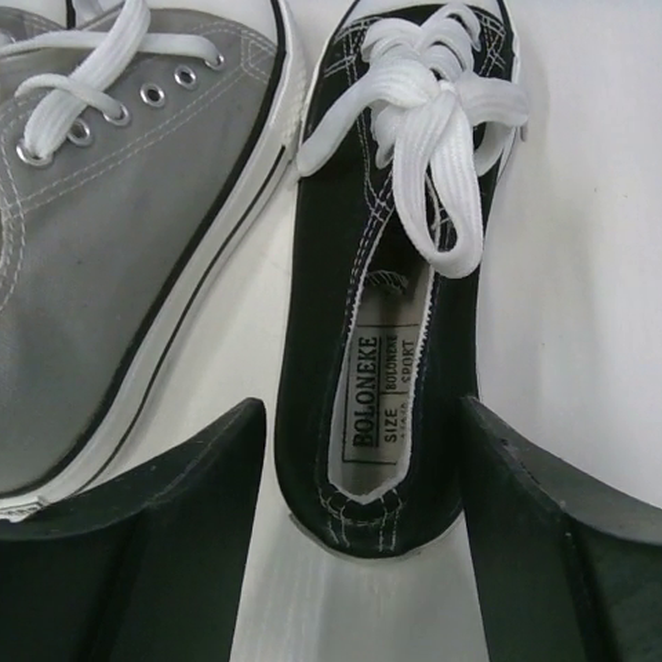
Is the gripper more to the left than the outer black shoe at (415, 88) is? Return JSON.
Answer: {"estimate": true}
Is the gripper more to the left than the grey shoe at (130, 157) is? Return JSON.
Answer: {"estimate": false}
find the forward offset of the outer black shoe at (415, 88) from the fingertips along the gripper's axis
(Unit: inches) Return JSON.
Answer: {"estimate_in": 1.8}
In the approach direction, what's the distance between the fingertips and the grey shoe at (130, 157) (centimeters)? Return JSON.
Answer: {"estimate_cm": 8.0}
